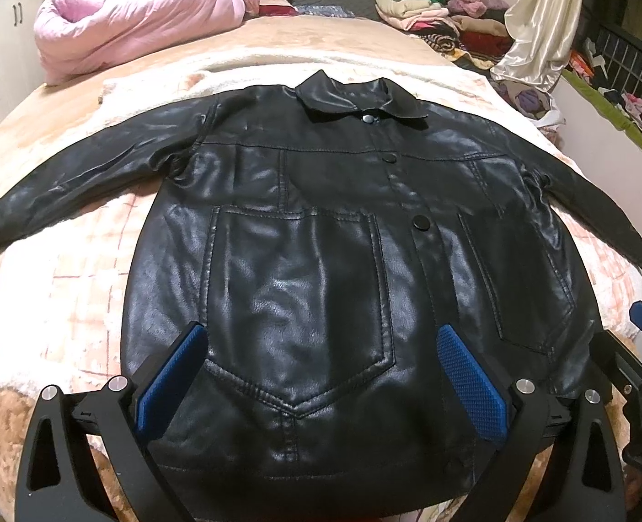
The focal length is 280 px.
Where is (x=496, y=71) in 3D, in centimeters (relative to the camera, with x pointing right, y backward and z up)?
(112.8, -122.7, 119.0)

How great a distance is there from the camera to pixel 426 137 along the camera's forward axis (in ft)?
1.138

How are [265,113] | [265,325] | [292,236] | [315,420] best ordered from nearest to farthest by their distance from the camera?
[315,420] < [265,325] < [292,236] < [265,113]

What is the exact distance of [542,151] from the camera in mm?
353

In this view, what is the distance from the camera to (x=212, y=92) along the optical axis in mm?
385

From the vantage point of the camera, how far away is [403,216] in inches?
9.25

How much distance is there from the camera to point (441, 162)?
1.040ft

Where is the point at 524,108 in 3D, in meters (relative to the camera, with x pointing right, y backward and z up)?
(1.151, -1.100, 0.839)

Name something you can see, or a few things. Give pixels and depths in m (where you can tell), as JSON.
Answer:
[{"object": "black leather jacket", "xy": [312, 250], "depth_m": 0.200}, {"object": "rolled pink quilt", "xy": [138, 26]}]

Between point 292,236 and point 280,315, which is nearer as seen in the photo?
point 280,315

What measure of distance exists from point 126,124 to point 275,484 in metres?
0.424

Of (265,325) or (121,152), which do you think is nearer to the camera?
(265,325)

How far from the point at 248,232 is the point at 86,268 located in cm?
15.1

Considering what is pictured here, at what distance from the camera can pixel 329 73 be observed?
1.561 feet

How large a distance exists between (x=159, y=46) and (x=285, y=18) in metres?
0.806

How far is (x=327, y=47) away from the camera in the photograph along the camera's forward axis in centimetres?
65.1

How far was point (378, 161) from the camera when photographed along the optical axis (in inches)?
11.62

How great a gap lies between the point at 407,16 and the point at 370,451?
1884 millimetres
